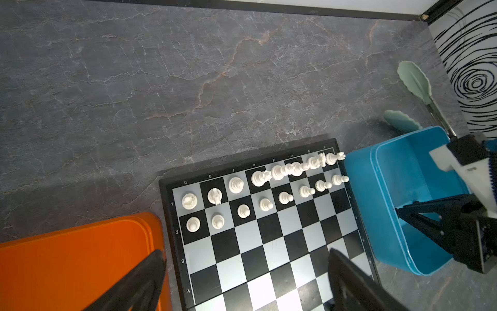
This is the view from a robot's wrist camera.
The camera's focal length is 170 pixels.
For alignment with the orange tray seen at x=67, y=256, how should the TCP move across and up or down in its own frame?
left: 19.2 centimetres and down: 8.4 centimetres
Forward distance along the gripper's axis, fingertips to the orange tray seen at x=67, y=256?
6.4 centimetres
